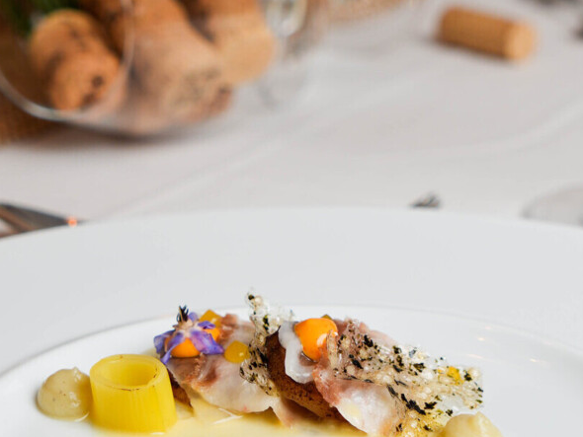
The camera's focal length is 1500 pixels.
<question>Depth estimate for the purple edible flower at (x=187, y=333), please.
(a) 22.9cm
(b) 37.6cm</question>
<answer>b</answer>
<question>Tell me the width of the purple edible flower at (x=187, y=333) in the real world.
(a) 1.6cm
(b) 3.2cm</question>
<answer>a</answer>
